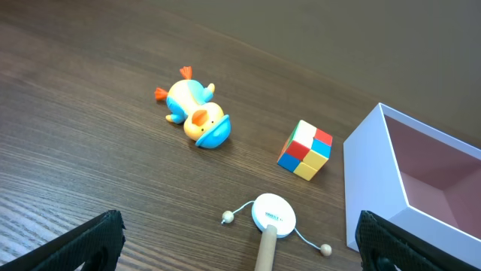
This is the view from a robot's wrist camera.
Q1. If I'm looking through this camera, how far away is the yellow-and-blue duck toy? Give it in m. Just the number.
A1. 0.284

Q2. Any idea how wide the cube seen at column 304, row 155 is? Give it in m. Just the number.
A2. 0.053

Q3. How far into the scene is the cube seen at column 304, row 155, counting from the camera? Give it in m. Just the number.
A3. 0.307

